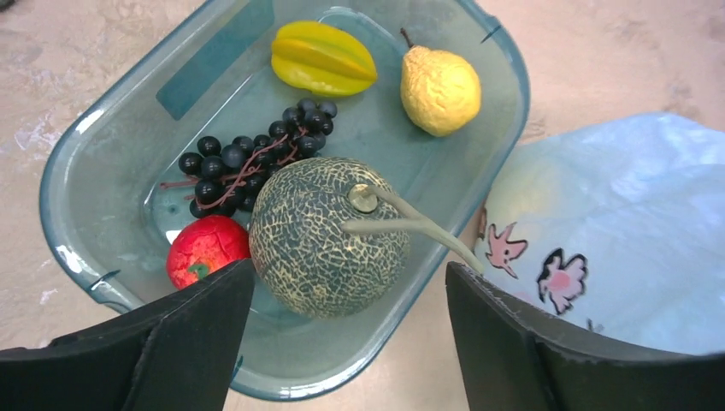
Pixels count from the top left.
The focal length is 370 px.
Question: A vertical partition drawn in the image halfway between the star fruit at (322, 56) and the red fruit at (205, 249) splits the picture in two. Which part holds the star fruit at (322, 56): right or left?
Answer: Right

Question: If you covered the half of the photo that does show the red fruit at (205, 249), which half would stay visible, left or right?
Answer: Right

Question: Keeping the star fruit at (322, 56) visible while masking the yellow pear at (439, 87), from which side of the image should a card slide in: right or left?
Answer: Right

